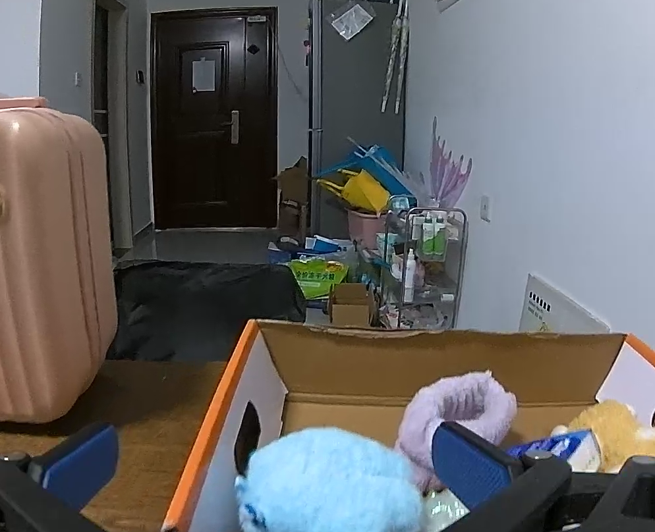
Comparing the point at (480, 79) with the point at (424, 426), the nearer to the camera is the point at (424, 426).
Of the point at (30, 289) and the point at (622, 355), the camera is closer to the point at (30, 289).
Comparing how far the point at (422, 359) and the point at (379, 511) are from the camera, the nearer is the point at (379, 511).
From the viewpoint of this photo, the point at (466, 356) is 0.38 m away.
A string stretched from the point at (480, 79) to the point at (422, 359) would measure 1.65 m.
